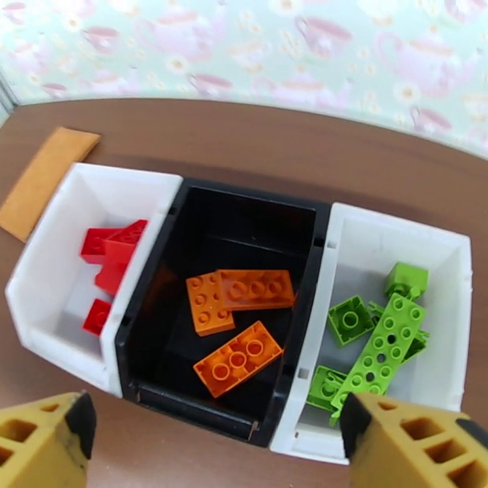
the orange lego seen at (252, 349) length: 0.064 m
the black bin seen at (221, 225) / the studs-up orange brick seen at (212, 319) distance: 0.084 m
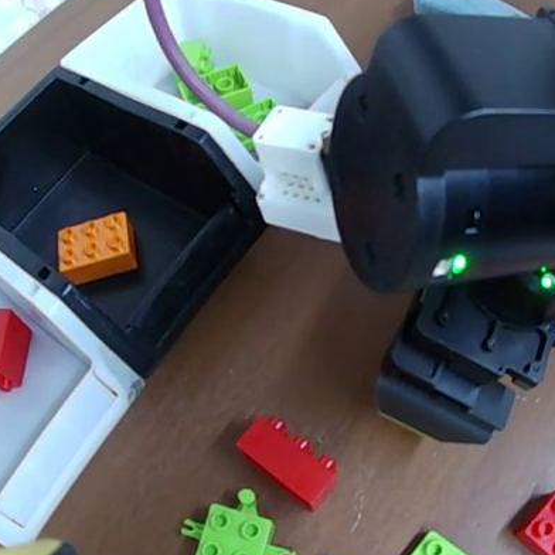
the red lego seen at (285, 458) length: 0.049 m
